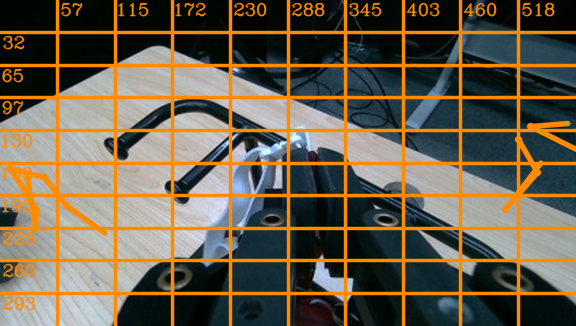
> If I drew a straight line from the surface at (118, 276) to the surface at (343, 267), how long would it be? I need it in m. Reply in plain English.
It comes to 0.294 metres.
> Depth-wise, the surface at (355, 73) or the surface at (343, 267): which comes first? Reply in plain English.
Should be the surface at (343, 267).
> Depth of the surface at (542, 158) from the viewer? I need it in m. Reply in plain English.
It's 1.214 metres away.
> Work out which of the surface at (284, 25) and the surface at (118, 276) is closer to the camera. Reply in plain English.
It's the surface at (118, 276).
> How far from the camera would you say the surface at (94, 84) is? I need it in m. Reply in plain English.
Maybe 0.509 metres.
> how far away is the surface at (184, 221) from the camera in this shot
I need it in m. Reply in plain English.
It's about 0.333 metres away.
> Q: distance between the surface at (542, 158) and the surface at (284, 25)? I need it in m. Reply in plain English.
Looks like 1.326 metres.
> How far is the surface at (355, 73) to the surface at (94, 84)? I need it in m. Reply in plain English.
About 1.372 metres.
